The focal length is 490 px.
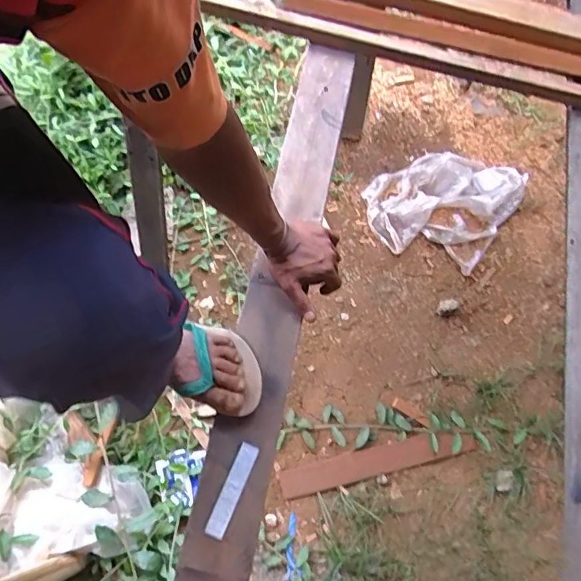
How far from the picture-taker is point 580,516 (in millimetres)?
639

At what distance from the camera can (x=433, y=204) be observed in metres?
1.67

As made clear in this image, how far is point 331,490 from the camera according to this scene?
1429 mm

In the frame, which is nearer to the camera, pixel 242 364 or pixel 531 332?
pixel 242 364

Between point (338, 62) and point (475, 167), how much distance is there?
44.64 inches

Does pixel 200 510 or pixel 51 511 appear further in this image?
pixel 51 511

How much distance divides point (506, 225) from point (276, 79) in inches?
41.30

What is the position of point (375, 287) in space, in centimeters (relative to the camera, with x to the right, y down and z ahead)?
(28.6, -1.0, 163.9)

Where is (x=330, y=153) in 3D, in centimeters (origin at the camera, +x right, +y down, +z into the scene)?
(6.7, -22.8, 81.7)

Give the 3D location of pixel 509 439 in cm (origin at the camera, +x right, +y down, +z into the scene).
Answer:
(65.8, 44.9, 147.1)

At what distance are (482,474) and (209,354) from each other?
44.81 inches

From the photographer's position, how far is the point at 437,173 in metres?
1.75

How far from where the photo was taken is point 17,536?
123.8 centimetres

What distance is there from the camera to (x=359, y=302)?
162.7cm

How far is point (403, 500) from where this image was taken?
1.43m

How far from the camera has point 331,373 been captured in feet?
5.04

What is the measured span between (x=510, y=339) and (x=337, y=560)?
33.99 inches

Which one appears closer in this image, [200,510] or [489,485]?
[200,510]

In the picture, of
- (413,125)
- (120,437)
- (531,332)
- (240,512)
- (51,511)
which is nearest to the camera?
(240,512)

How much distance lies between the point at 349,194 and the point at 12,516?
1396 mm

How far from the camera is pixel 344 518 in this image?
55.01 inches

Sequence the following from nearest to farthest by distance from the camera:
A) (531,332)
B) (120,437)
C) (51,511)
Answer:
(51,511), (120,437), (531,332)

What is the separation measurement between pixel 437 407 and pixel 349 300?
1.418ft
